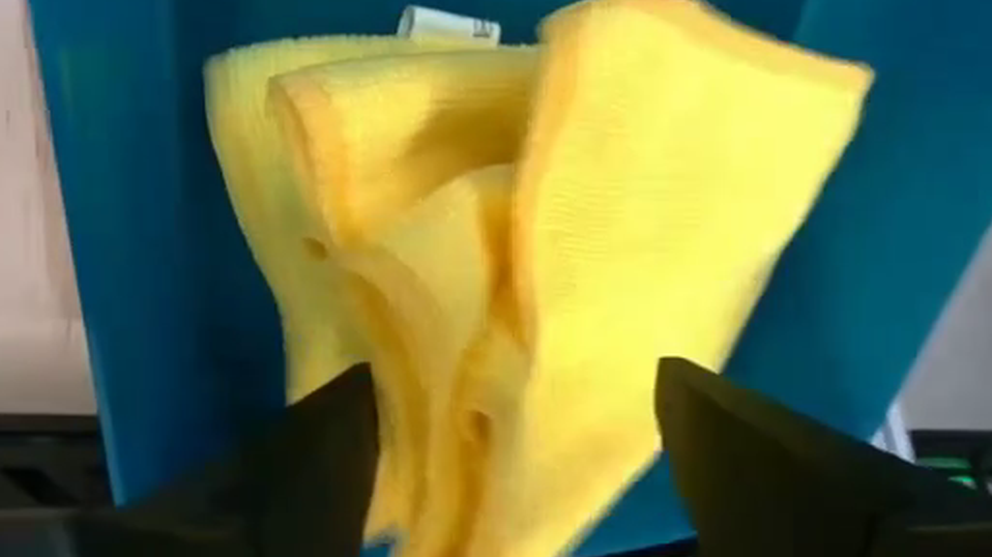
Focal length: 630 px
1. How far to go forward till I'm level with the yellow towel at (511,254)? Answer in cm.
0.8
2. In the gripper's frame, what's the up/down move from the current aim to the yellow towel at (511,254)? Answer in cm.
2.2 up
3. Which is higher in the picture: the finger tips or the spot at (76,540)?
the finger tips
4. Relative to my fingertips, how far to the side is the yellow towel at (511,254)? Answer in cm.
0.1 to the left
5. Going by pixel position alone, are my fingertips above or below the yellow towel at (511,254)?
below
